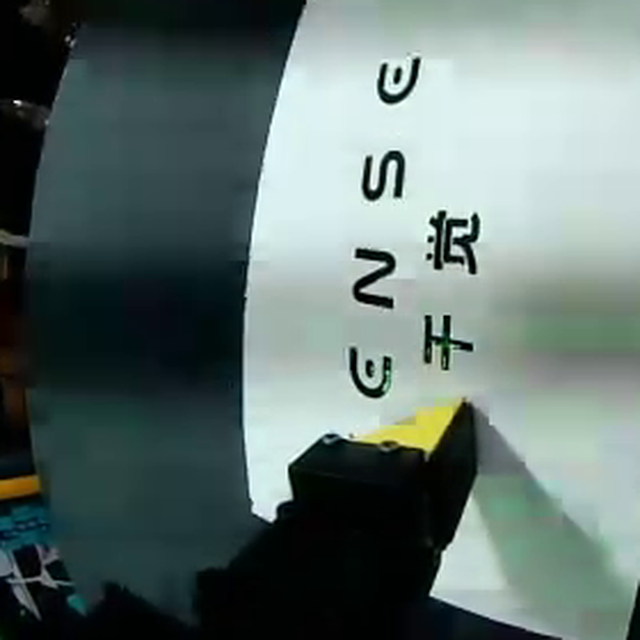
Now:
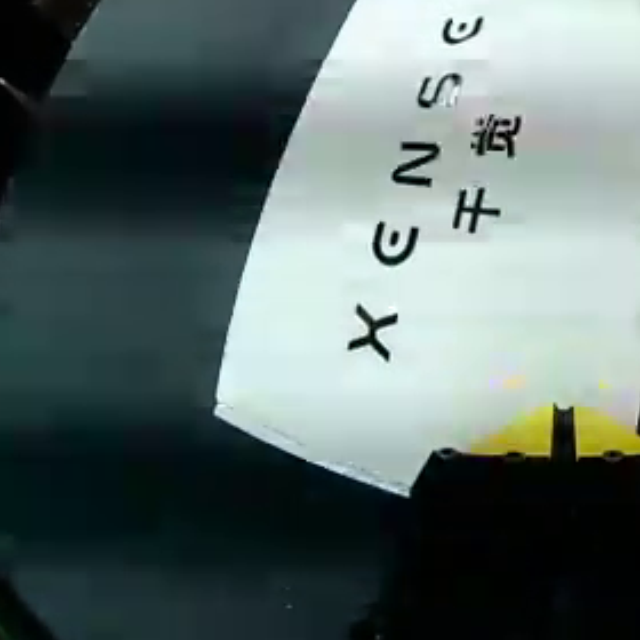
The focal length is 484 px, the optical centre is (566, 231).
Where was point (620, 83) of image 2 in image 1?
[607, 183]
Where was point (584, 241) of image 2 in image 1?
[569, 412]
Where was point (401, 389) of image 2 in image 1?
hidden
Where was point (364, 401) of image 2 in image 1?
hidden
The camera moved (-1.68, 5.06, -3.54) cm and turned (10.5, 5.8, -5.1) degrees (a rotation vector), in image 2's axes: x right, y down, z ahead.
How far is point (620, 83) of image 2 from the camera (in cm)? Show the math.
In image 1: (607, 183)
Lens distortion: small
Corrected for the turn = (607, 183) rotated by (-10.5, -5.8, 5.1) degrees = (558, 274)
Disparity in y = 274 - 83 = 191 px
Pixels from centre = 274 - 231 = 43 px
Depth = (focal length * move down - pixels from centre * move ahead) / disparity = (484 * 5.06 - 43 * (-3.54)) / 191 = (2449.04 - (-152.22)) / 191 = 2601.26 / 191 = 13.6 cm
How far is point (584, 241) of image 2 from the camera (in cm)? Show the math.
In image 1: (569, 412)
Lens distortion: too large to triangulate
Estimated depth ≈ 12.1 cm
